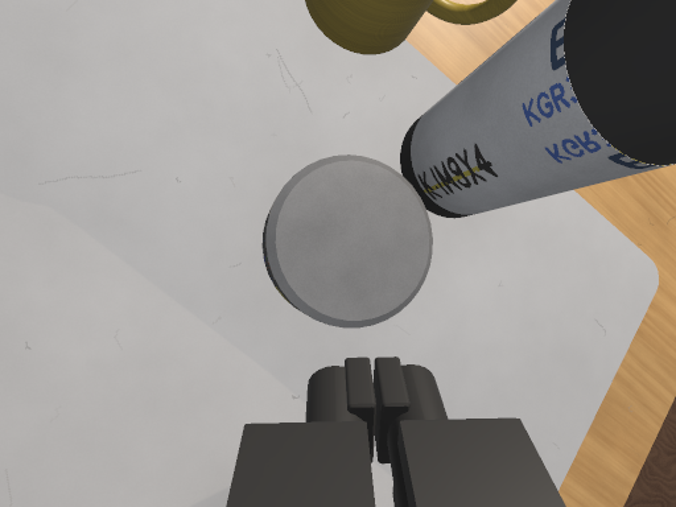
Q: in the gripper's own frame, how should the end effector translate to align with the bottle seen at (552, 110) in mm? Leave out the unit. Positive means right and down.
Answer: +62, -59
How far apart sideways are the gripper tips and point (608, 456), and in what direction in mm? Leave out the unit. Count right as positive.
Answer: +174
Does point (481, 209) lie left or right of the jaws?
Answer: right
Which is nearer to the fingers' tips: point (621, 284) or the can seen at (347, 242)?
Answer: can seen at (347, 242)
Question for the scene: gripper goes 40 mm ahead in its facing direction — is the bottle seen at (552, 110) still beyond it? Yes or no?
Answer: yes
